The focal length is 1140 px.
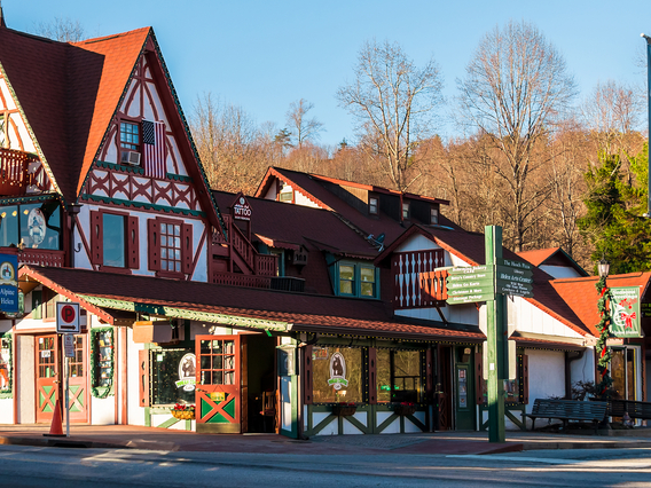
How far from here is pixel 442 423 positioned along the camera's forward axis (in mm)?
32759

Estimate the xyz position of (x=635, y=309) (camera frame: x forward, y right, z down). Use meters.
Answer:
(35.35, 9.43, 2.01)

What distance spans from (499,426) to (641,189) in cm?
2805

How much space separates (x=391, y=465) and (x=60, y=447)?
701 centimetres

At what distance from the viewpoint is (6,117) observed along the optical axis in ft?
110

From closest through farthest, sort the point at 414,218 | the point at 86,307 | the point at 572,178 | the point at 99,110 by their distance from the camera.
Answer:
the point at 86,307 → the point at 99,110 → the point at 414,218 → the point at 572,178

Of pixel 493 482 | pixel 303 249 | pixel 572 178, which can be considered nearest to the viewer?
pixel 493 482

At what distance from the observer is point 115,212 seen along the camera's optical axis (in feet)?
108

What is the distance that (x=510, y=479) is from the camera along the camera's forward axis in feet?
60.4

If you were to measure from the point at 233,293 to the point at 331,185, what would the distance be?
17331mm

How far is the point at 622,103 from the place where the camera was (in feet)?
224

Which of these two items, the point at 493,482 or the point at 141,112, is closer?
the point at 493,482

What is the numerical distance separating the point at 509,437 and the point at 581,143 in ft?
131

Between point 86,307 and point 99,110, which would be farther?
point 99,110

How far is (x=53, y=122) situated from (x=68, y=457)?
15807 mm

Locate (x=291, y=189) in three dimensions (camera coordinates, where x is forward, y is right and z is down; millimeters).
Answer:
(48482, -1436, -2306)

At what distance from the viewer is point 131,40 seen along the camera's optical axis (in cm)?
3519

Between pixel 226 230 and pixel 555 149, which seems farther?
pixel 555 149

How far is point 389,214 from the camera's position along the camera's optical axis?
50.3 m

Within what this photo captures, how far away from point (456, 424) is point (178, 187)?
1114 centimetres

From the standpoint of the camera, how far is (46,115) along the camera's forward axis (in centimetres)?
3346

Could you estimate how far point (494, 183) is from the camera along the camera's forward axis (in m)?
61.9

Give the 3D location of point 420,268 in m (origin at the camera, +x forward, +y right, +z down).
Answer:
(37.21, 3.05, 0.80)
